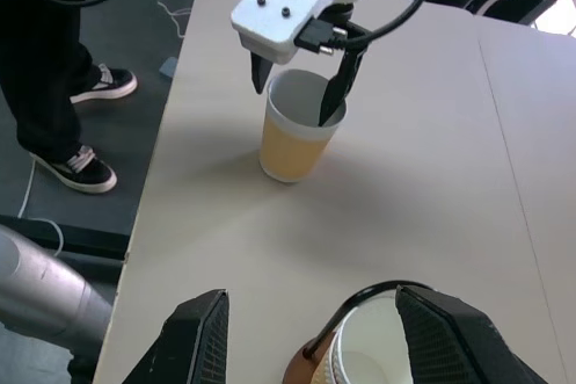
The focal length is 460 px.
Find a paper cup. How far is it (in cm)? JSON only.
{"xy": [294, 138], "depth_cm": 37.7}
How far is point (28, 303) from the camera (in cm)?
44.0
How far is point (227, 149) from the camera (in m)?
0.450
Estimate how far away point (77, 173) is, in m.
1.245
